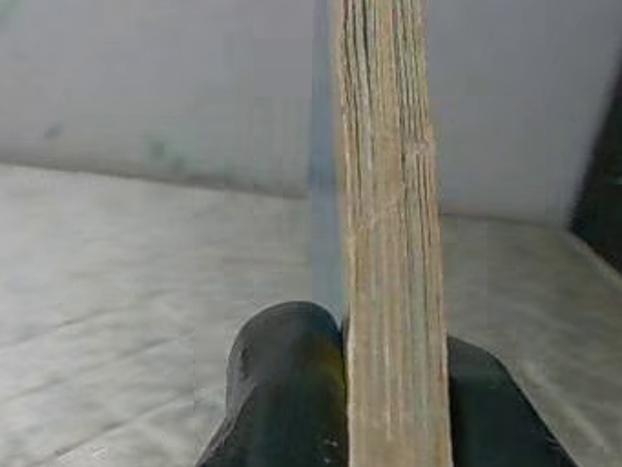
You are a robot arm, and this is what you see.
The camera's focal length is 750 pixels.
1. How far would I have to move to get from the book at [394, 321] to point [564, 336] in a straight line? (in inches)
The book at [394, 321] and point [564, 336] are 43.1 inches apart.
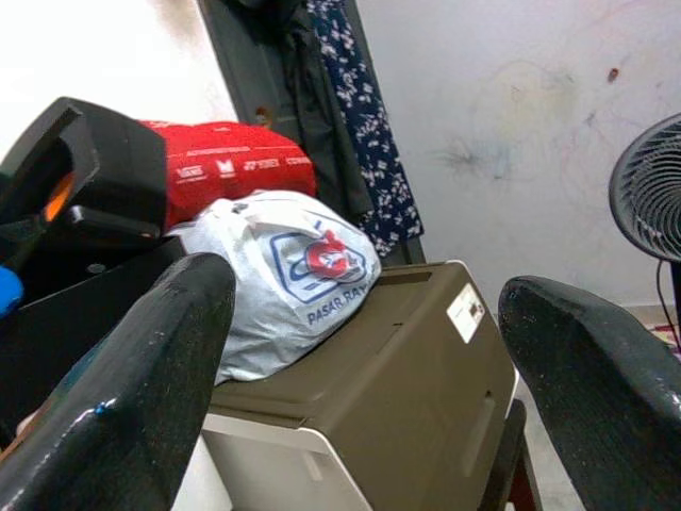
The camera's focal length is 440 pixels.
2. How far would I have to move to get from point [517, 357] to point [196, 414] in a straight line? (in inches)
Point [517, 357] and point [196, 414] are 2.7 inches apart.
